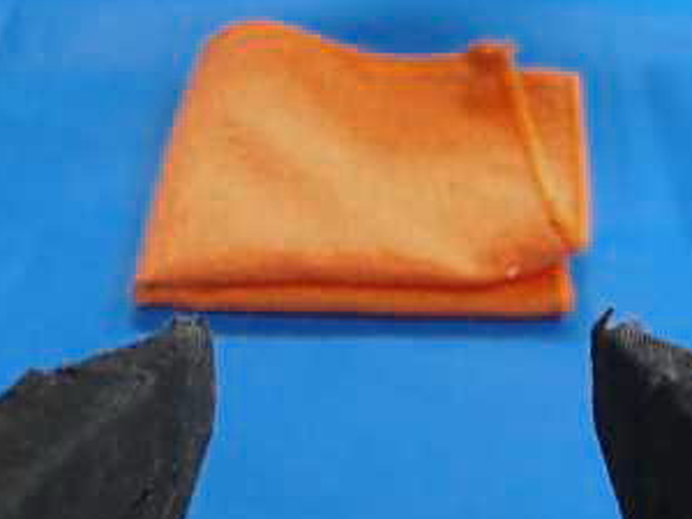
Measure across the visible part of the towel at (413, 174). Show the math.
Actual size: about 15.0 cm
Edges: (165, 163), (589, 182)
Apparent size = sqrt((589 - 165)^2 + (182 - 163)^2) = 424 px
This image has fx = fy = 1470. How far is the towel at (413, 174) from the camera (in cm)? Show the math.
Distance from the camera = focal length * actual size / apparent size = 1470 * 15.0 / 424 = 52.0 cm
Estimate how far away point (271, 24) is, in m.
0.584
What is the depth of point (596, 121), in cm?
58.6
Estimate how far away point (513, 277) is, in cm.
48.0
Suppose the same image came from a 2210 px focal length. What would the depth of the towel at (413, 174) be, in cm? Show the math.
Distance from the camera = focal length * actual size / apparent size = 2210 * 15.0 / 424 = 78.2 cm
